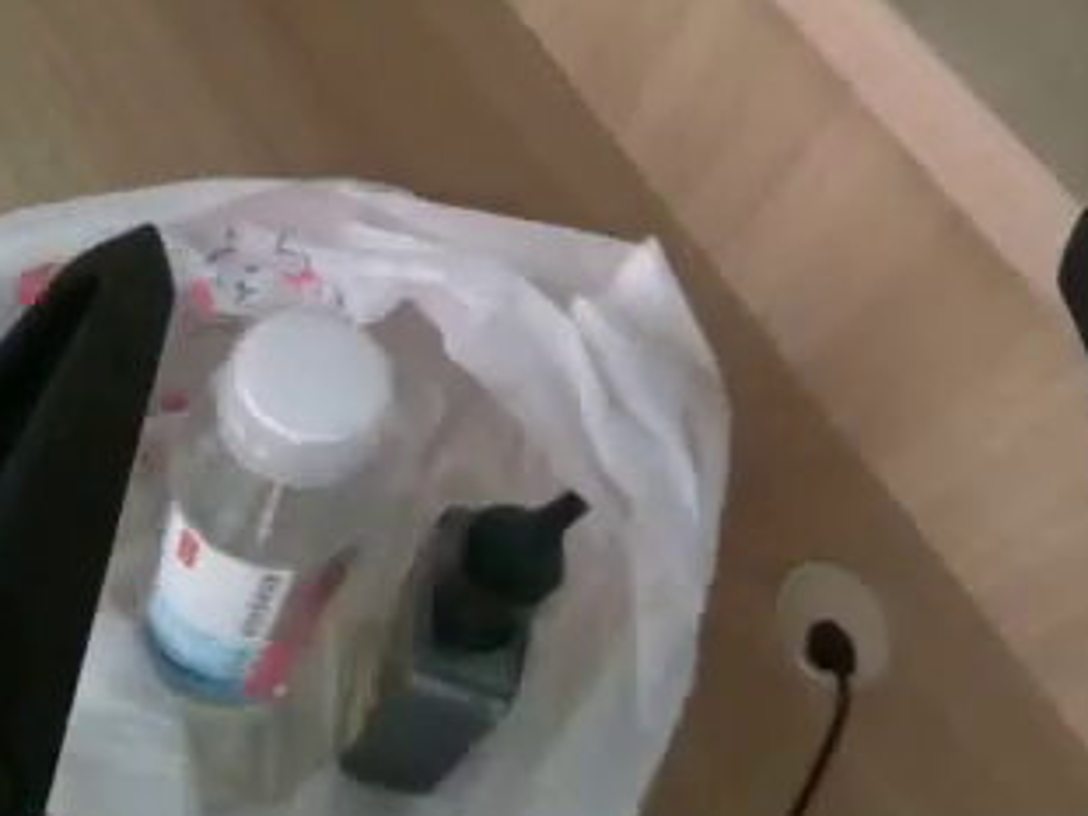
How far is the bag from me, looking through this camera? No need to be exact.
=> Its depth is about 0.39 m.
How far is the black bottle from me, looking through this camera? No need to be exact.
=> Its depth is about 0.34 m.
Looking at the black bottle, how wide is it? No need to be exact.
=> 0.04 m or so.
What's the distance between the bag at (530, 316) and the black bottle at (435, 691)? No need to be exact.
=> Around 0.13 m.
